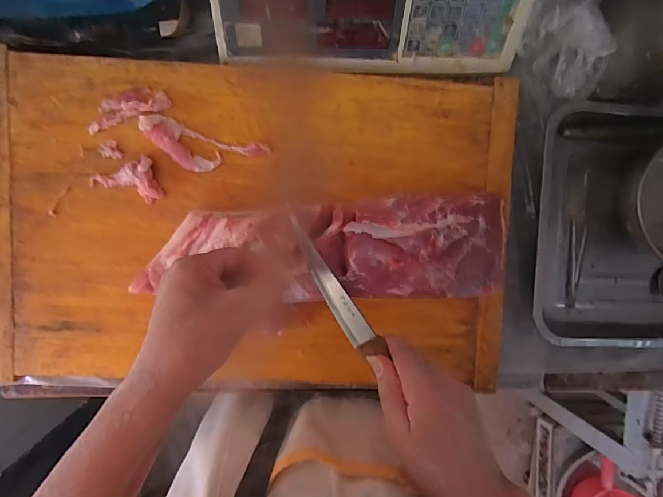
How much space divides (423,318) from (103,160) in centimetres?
40.2

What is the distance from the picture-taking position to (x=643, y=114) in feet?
1.547

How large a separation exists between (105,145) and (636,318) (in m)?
0.695

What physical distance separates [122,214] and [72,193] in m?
0.058

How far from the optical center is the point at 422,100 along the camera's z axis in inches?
17.69

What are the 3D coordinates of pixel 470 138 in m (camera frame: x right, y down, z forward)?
(0.159, -0.126, 0.460)

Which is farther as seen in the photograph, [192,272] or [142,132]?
[142,132]

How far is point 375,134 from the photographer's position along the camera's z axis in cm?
45.2

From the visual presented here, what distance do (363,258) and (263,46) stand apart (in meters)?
0.262

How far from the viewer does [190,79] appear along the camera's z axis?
432 millimetres

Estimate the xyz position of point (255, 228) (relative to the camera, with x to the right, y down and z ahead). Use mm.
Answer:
(-76, -20, 400)

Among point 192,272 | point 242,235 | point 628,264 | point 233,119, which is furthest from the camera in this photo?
point 628,264

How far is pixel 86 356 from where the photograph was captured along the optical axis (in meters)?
0.454

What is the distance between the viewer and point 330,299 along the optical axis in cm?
38.7

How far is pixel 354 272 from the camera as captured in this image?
1.269 feet

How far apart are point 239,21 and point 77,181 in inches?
9.71

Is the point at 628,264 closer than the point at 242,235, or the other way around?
the point at 242,235

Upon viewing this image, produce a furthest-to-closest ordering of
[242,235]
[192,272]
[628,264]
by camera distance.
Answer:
[628,264]
[242,235]
[192,272]

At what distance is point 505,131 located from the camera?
45.7 cm

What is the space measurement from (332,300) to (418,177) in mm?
182

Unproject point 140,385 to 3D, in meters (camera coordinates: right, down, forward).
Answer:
(-0.130, 0.094, 0.274)

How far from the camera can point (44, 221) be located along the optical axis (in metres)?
0.442

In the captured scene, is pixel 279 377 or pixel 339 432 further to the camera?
pixel 279 377
